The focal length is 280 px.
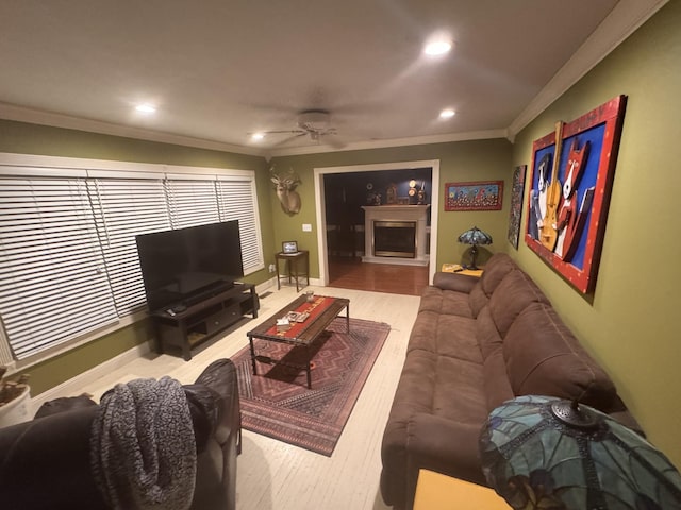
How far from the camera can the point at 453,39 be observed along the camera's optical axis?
143 cm

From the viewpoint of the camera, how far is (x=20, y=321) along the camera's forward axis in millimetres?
2195

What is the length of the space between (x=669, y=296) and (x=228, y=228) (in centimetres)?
391

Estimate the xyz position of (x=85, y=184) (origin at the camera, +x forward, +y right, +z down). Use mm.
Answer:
(2547, -2333, -648)

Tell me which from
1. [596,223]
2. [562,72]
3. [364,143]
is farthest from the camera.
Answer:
[364,143]

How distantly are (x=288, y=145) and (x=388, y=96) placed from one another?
249 cm

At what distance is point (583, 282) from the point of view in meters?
1.52

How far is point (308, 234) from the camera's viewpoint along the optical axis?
5094mm

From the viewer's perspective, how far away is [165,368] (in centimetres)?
286

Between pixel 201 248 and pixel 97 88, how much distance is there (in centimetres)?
184

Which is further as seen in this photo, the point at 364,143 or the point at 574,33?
the point at 364,143

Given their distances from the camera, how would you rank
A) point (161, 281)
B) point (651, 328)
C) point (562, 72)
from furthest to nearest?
point (161, 281) → point (562, 72) → point (651, 328)

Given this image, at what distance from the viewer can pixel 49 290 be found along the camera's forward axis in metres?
2.34

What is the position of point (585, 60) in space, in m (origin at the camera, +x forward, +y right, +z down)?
(1.58, 1.39, -1.11)

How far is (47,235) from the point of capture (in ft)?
7.59

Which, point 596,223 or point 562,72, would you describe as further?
point 562,72

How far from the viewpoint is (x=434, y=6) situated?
3.84 ft

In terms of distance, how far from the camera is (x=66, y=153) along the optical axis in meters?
2.42

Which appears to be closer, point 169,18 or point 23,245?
point 169,18

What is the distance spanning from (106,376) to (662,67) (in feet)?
14.3

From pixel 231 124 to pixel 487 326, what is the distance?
313cm

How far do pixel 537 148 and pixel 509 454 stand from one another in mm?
2647

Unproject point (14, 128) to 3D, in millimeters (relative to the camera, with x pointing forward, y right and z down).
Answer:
(2137, -2505, -977)
